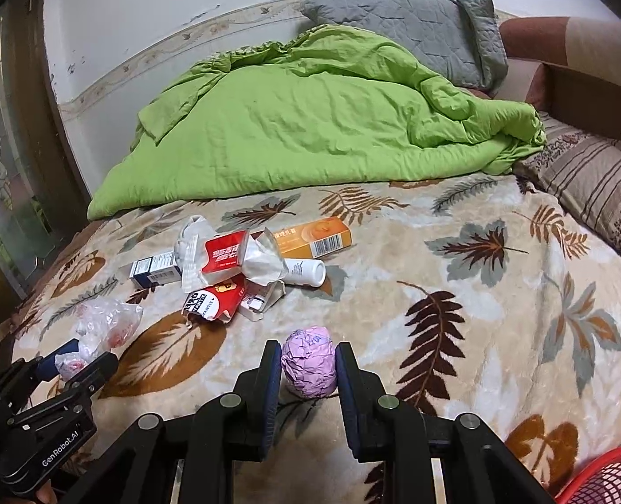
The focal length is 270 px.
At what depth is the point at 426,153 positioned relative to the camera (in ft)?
1.713

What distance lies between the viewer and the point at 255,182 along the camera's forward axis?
56.5cm

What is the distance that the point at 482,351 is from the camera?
0.191 m

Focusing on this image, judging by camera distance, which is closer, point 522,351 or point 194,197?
point 522,351

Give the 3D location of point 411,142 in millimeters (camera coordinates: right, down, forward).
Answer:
(244, -271, 595)

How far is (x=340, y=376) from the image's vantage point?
10.0 cm

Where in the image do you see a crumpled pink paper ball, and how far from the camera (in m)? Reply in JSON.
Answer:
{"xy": [308, 361], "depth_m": 0.109}

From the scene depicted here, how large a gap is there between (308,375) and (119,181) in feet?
2.608

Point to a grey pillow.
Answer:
[417,29]

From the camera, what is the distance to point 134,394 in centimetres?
20.2

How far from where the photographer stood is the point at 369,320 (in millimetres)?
250

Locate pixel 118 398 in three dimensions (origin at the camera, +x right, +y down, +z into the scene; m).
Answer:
(-0.198, 0.145, 0.198)

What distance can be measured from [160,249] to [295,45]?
756 millimetres

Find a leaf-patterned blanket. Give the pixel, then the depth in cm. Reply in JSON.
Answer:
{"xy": [509, 282], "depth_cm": 25.1}

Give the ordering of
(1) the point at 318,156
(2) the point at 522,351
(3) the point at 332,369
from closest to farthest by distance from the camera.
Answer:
(3) the point at 332,369 < (2) the point at 522,351 < (1) the point at 318,156

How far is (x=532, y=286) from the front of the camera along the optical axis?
237mm

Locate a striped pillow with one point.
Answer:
(608,193)

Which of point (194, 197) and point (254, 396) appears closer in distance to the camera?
point (254, 396)

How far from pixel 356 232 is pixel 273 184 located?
257mm

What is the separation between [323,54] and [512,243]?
70.0 centimetres

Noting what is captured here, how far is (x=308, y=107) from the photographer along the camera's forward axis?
60.8 cm
